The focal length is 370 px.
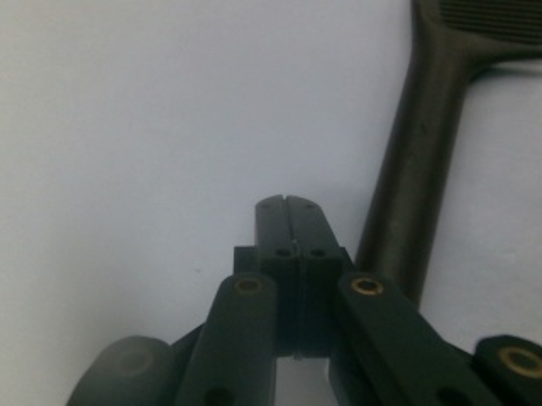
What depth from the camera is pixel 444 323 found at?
0.106 metres

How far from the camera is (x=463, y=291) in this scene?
10.8 centimetres

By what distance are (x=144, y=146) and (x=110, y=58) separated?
0.062 meters

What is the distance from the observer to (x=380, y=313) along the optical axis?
0.207ft

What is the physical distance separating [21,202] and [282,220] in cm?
13.9

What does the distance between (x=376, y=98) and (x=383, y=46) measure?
0.079 feet

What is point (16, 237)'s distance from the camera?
158 mm

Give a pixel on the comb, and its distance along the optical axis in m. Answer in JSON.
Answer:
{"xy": [410, 170], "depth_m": 0.117}

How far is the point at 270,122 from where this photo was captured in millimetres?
144

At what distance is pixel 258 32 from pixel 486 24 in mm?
88

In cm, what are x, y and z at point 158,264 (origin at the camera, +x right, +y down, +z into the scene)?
(-4.2, 2.3, 13.5)

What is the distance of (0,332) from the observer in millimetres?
143

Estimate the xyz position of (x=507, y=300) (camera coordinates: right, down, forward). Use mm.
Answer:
(65, 27, 104)

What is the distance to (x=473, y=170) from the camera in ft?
0.391

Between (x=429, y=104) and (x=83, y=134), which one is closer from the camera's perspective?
(x=429, y=104)

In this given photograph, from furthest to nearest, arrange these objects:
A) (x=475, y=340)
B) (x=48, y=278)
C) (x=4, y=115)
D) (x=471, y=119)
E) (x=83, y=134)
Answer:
1. (x=4, y=115)
2. (x=83, y=134)
3. (x=48, y=278)
4. (x=471, y=119)
5. (x=475, y=340)

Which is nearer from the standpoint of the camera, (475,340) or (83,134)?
(475,340)

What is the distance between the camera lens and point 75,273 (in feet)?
0.470
